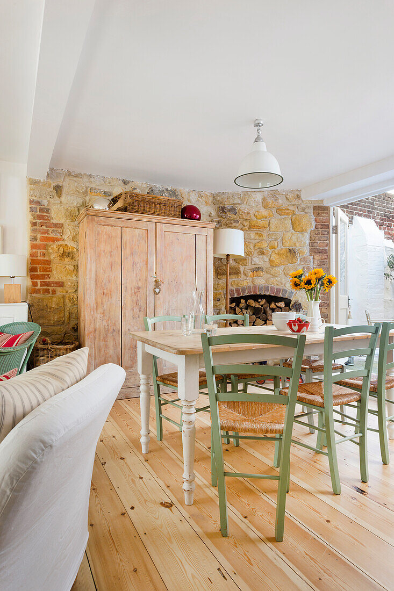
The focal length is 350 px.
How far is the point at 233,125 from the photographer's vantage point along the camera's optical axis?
9.62 feet

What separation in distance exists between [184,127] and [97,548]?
9.59ft

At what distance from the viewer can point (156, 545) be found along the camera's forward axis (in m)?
1.49

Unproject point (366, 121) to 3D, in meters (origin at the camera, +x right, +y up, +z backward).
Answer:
(1.39, 1.43, -2.86)

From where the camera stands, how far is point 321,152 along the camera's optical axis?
347cm

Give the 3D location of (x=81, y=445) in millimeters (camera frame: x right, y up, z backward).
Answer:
(-325, -423, -979)

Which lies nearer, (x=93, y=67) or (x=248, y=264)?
(x=93, y=67)

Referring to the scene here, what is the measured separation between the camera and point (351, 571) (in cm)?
133

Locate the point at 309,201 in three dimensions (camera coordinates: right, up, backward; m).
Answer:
(1.49, 1.24, -4.59)

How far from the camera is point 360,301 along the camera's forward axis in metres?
5.63

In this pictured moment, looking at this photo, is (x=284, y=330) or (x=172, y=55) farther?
(x=284, y=330)

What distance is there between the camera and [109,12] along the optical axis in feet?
5.79

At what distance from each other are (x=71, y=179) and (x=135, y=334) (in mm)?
2407

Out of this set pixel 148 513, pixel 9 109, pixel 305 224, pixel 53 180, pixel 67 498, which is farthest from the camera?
pixel 305 224

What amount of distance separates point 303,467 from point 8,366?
2.11 m

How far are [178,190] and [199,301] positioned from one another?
2.64 meters

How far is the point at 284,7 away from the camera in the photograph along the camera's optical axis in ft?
5.66

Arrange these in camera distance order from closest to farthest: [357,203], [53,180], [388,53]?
1. [388,53]
2. [53,180]
3. [357,203]

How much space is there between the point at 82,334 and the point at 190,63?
260 cm

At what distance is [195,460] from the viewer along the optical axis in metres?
2.26

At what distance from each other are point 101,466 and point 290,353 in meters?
1.38

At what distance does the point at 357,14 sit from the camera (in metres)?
1.79

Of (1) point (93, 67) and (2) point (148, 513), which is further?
(1) point (93, 67)
